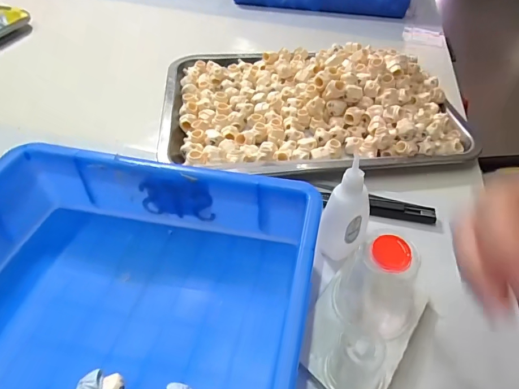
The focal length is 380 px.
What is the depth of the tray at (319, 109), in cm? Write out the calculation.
Opposite edges: (158, 145), (466, 123)
Actual size: about 38.1 cm
Size in pixels = sqrt((466 - 158)^2 + (145 - 123)^2) = 309 px
Depth = focal length * actual size / size in pixels = 380 * 38.1 / 309 = 46.9 cm
